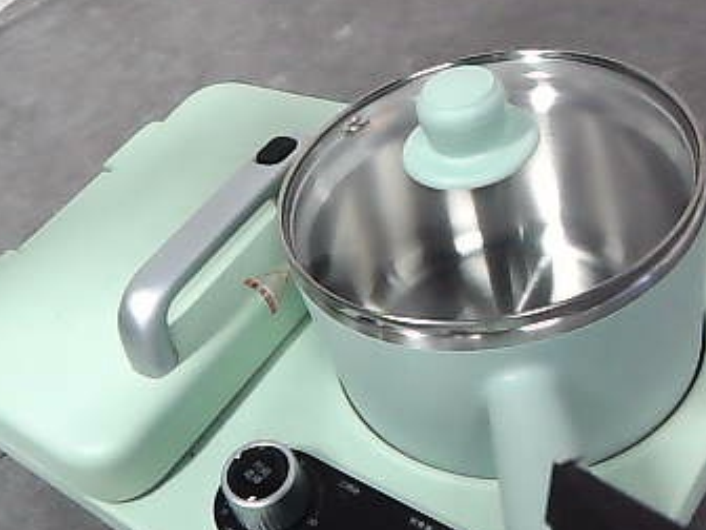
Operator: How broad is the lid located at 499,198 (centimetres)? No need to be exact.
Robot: 10 centimetres
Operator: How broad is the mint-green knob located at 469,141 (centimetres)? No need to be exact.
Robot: 4 centimetres
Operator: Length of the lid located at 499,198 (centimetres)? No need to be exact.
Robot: 15 centimetres
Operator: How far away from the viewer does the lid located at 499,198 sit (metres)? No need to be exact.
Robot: 0.34 metres
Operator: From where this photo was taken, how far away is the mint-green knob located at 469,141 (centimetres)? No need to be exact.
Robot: 33 centimetres
